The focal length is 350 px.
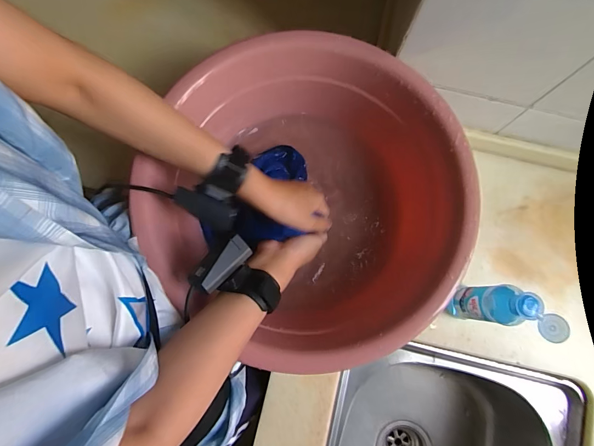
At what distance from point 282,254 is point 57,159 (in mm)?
240

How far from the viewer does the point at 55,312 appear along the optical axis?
0.632 ft

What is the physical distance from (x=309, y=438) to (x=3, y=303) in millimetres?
466

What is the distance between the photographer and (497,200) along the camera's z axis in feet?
1.93

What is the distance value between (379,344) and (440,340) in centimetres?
22.2

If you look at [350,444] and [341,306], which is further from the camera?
[350,444]

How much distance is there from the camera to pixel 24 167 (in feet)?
0.71

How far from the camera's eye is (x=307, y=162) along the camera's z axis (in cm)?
56.8

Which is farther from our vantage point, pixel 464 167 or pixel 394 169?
pixel 394 169

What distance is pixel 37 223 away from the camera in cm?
17.9

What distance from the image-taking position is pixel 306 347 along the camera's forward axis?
391mm

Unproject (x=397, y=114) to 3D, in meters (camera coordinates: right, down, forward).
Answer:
(0.139, -0.150, 0.478)

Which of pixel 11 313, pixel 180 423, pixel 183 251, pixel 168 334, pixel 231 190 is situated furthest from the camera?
pixel 183 251

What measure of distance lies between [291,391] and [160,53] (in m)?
0.65

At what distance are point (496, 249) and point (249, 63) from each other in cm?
48.4

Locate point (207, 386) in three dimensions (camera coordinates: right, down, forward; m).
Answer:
(-0.077, 0.141, 0.299)

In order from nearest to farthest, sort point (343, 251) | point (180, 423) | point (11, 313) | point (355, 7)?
1. point (11, 313)
2. point (180, 423)
3. point (343, 251)
4. point (355, 7)

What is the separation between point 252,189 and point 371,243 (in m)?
0.22

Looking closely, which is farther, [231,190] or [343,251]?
[343,251]

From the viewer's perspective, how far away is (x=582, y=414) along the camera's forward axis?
552mm

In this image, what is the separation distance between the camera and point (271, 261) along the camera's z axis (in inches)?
16.08

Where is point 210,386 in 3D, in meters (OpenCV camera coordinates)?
(-0.075, 0.142, 0.301)

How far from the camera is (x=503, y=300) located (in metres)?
0.44
